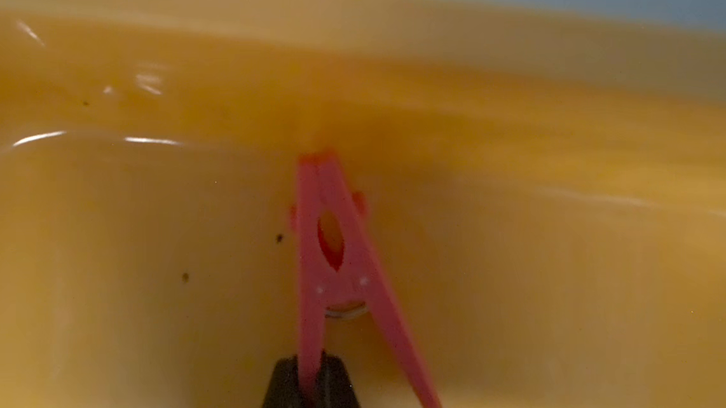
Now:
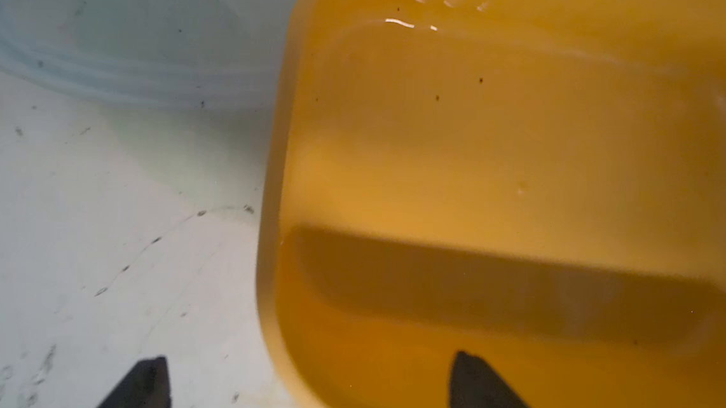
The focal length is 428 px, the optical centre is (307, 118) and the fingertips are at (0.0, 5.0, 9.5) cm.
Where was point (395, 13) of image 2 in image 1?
[88, 111]
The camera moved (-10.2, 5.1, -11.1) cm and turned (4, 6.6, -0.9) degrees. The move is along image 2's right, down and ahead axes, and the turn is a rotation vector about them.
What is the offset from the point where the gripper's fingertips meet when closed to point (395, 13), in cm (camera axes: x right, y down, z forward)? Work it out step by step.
Same point in image 1: (88, 111)
Lens distortion: small
Without the rotation = (88, 111) rotated by (-4, -6.6, 0.9) degrees = (21, 137)
Shift in x = 21 − 395 = -374 px
Pixels from centre = 21 − 307 = -286 px
Depth = (focal length × move right − pixels from centre × move ahead) / shift = (428 × (-10.2) − (-286) × (-11.1)) / (-374) = (-4365.6 − 3174.6) / (-374) = -7540.2 / (-374) = 20.2 cm
Right of the camera ≈ 4.2 cm
Down from the camera ≈ -4.7 cm
Offset = (right, down, depth) − fingertips = (4.2, -4.7, 20.2) − (0.0, 5.0, 9.5) = (4.2, -9.7, 10.7) cm
Is that point where the fingertips would close? no
